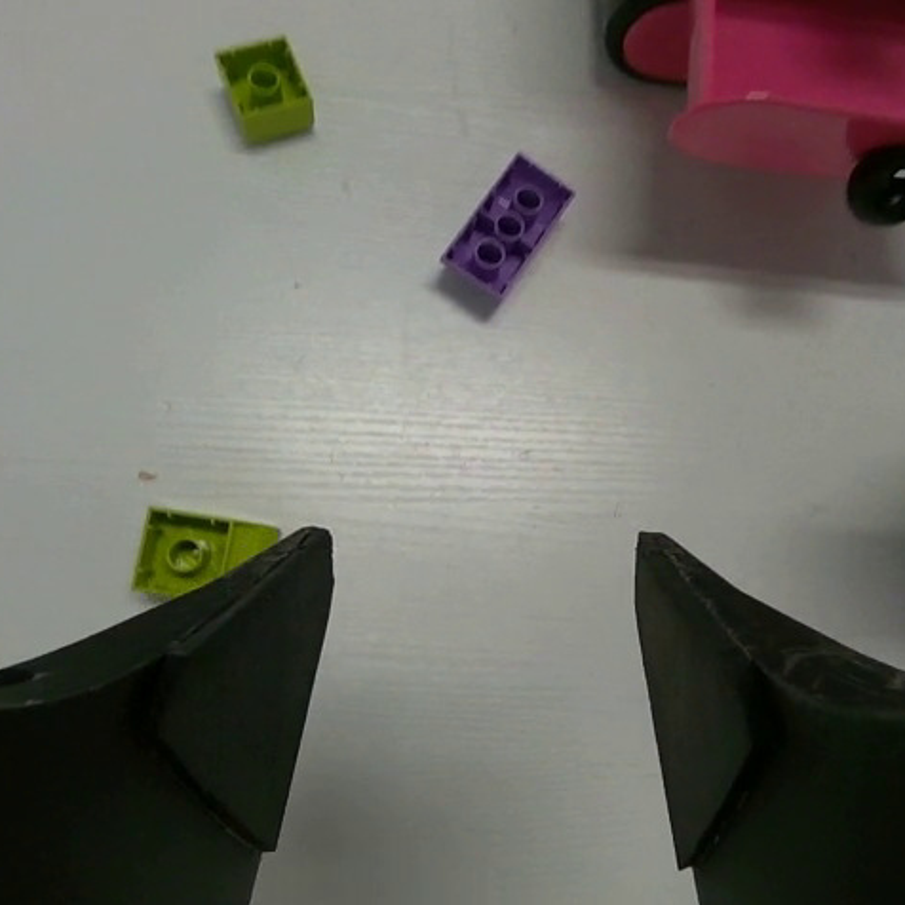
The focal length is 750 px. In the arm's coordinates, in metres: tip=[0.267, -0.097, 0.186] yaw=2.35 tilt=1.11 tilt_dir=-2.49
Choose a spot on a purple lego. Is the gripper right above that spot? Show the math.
Purple lego: pixel (527, 200)
Spot straight below the gripper: (399, 588)
Error right in the picture ≈ 0.049 m
Error up in the picture ≈ 0.172 m
Picture right, in the arm's axes = (cos(yaw), sin(yaw)) = (cos(2.35), sin(2.35)) = (-0.703, 0.711)
Picture up, in the arm's axes = (-sin(yaw), cos(yaw)) = (-0.711, -0.703)
Move = error right × picture right + error up × picture up = 0.049 × (-0.703, 0.711) + 0.172 × (-0.711, -0.703) = (-0.157, -0.086) m
Target = tip + move = (0.267, -0.097) + (-0.157, -0.086) = (0.110, -0.183) m
Distance to move = √((-0.157)² + (-0.086)²) = 0.179 m
Lined up (within 0.02 m)? 0.179 ≥ 0.02, so no
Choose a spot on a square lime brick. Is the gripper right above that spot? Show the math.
Square lime brick: pixel (265, 86)
Spot straight below the gripper: (399, 588)
Error right in the picture ≈ -0.068 m
Error up in the picture ≈ 0.213 m
Picture right, in the arm's axes = (cos(yaw), sin(yaw)) = (cos(2.35), sin(2.35)) = (-0.703, 0.711)
Picture up, in the arm's axes = (-sin(yaw), cos(yaw)) = (-0.711, -0.703)
Move = error right × picture right + error up × picture up = -0.068 × (-0.703, 0.711) + 0.213 × (-0.711, -0.703) = (-0.104, -0.198) m
Target = tip + move = (0.267, -0.097) + (-0.104, -0.198) = (0.163, -0.295) m
Distance to move = √((-0.104)² + (-0.198)²) = 0.224 m
Lined up (within 0.02 m)? 0.224 ≥ 0.02, so no
